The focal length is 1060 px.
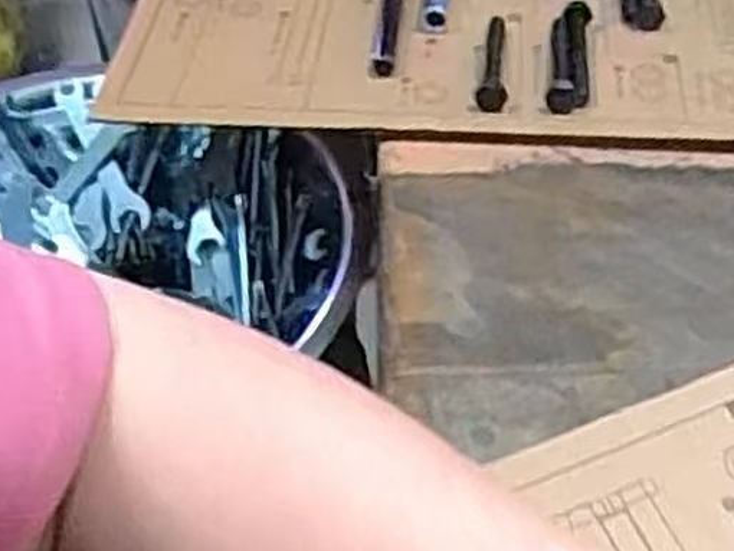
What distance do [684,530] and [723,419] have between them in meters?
0.051

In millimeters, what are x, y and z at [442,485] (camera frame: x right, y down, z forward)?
(19, 51, 256)

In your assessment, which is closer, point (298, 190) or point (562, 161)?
point (562, 161)

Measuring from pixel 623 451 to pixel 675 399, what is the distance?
33mm

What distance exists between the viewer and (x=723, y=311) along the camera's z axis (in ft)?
1.480

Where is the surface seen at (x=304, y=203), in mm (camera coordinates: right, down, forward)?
(-41, -48, 730)

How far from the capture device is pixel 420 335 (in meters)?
0.455

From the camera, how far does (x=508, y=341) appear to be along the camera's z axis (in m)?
0.452

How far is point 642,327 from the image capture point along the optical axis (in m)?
0.450

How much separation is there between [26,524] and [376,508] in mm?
81

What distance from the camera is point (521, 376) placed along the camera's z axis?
43.9 cm

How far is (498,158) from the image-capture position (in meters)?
0.528

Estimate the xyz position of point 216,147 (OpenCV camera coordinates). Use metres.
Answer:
(-0.098, -0.084, 0.727)

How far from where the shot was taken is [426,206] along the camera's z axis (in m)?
0.514

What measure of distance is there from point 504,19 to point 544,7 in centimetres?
2.9

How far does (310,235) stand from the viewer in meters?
0.703

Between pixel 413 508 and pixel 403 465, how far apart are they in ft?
0.043

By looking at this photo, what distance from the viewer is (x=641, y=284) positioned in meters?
0.466

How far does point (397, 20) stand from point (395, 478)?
392 mm
